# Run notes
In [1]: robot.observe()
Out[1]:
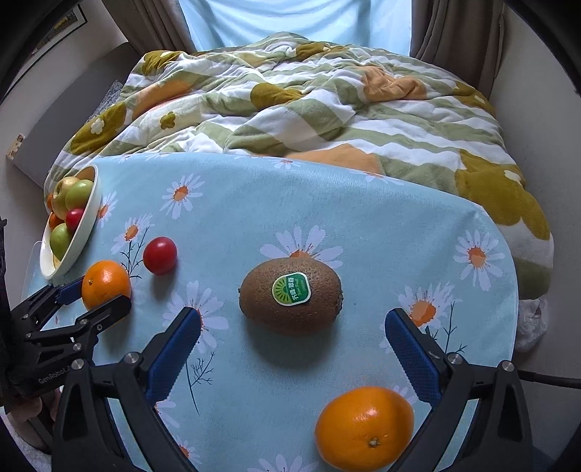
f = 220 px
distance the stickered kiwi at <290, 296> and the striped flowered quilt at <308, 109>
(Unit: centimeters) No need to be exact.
42 cm

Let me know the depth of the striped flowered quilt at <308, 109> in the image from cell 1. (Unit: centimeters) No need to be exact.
40 cm

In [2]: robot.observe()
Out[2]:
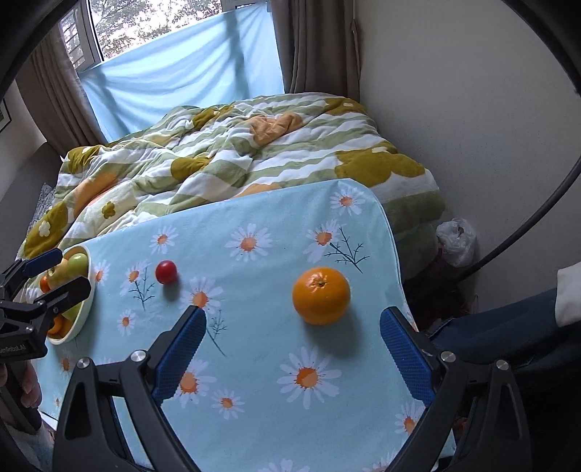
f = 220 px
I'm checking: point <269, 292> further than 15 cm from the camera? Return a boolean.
true

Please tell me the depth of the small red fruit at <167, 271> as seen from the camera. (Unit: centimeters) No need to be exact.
26 cm

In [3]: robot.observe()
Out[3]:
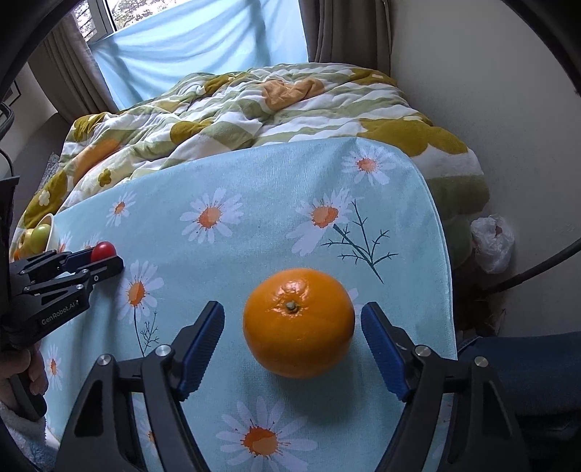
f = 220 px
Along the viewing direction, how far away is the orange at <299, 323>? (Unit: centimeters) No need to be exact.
9 cm

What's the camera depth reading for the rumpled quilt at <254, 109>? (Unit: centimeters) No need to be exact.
56 cm

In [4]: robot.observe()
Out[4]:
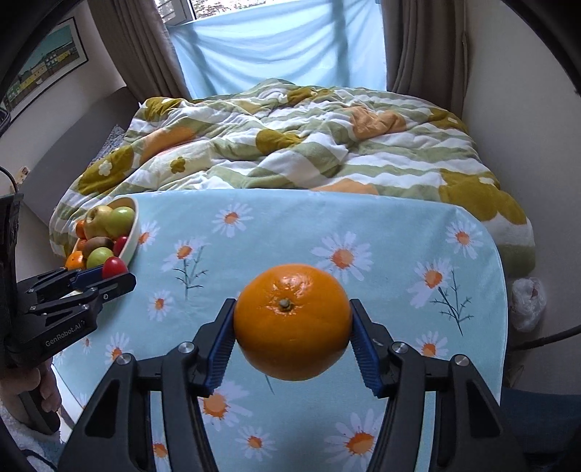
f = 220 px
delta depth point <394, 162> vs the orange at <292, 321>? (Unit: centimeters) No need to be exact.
47 cm

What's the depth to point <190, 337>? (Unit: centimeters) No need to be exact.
20 cm

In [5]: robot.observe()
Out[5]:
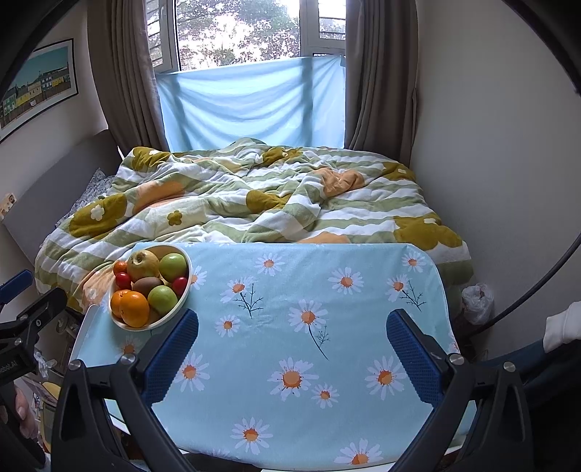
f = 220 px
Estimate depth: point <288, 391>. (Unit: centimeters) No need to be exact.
26 cm

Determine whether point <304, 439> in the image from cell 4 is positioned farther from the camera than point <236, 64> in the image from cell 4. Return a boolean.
false

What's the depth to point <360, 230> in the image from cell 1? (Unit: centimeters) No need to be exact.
17 cm

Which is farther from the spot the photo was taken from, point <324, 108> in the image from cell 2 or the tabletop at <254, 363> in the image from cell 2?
point <324, 108> in the image from cell 2

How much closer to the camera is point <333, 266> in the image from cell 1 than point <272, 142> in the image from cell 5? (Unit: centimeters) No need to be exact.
131 cm

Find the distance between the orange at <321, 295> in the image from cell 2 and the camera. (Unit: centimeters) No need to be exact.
20 cm

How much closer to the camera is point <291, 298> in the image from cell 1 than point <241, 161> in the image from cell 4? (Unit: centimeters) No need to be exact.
55 cm

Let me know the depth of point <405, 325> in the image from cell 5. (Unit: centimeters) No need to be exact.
9 cm

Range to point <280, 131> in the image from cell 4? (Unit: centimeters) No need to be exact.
74 cm

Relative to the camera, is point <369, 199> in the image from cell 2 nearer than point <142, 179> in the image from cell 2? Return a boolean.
true

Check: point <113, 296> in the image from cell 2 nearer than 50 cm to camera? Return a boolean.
true

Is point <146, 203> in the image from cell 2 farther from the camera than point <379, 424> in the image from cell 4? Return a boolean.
true

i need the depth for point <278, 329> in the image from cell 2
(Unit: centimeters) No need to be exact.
23 cm

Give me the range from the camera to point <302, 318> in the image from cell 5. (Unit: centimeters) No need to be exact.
34 cm

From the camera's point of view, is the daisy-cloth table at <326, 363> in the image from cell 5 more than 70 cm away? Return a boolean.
false

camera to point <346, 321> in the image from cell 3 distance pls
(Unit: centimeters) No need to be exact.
10 cm

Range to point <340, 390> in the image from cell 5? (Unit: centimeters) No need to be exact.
26 cm

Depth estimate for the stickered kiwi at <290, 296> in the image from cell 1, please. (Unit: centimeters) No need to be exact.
12 cm

